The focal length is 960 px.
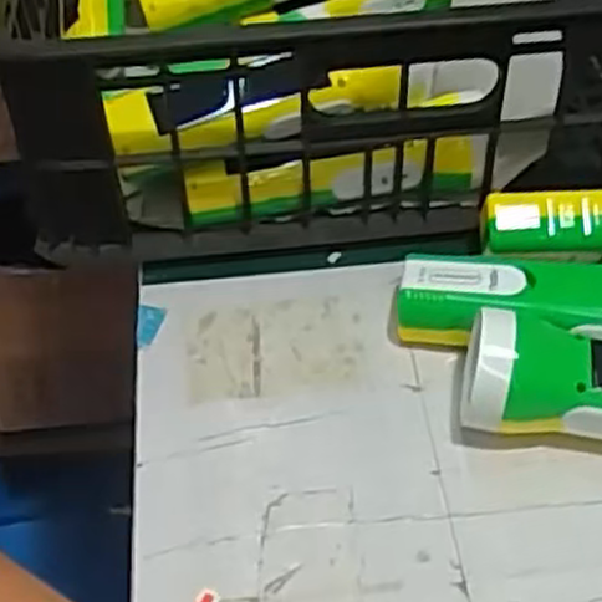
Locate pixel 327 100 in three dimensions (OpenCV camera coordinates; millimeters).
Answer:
(14, -104, 495)

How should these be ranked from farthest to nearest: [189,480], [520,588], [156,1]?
[156,1], [189,480], [520,588]

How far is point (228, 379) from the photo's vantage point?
0.460m

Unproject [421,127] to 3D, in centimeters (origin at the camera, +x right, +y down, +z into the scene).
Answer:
(5.9, -8.5, 46.9)

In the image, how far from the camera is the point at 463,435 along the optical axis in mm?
430

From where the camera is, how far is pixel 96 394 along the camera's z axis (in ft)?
3.341

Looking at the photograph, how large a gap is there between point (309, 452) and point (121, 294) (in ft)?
1.771

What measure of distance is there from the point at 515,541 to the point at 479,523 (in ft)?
0.055

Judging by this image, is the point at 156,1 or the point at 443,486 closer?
the point at 443,486

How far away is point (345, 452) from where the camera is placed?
42.8cm

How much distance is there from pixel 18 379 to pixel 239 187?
587 millimetres

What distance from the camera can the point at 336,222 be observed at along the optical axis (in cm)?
52.0

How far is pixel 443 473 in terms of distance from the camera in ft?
1.381

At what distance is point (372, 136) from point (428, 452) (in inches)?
6.13

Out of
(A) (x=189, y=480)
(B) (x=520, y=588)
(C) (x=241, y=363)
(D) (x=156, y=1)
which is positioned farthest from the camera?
(D) (x=156, y=1)

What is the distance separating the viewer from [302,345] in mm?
470

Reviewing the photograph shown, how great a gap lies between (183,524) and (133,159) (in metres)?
0.176

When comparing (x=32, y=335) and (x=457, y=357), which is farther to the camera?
(x=32, y=335)

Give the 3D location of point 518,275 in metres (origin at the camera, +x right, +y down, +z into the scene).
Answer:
(0.101, -0.012, 0.447)

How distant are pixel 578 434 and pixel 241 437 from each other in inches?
5.85

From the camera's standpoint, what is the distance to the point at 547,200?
1.548 ft

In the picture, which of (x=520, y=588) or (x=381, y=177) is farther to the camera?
(x=381, y=177)

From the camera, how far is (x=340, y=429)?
17.26 inches
